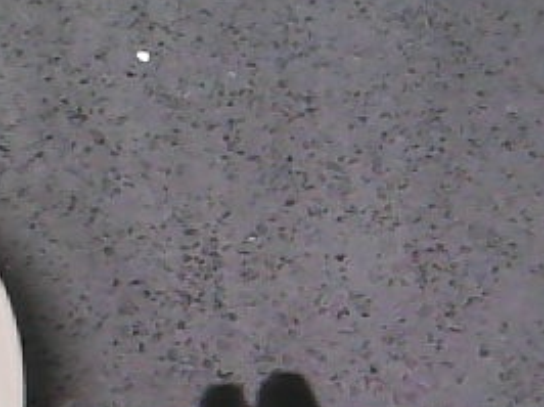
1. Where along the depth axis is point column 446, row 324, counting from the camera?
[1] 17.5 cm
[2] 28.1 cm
2
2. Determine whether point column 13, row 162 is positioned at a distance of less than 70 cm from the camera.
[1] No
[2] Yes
2
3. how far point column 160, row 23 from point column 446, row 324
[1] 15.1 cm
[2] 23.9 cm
1
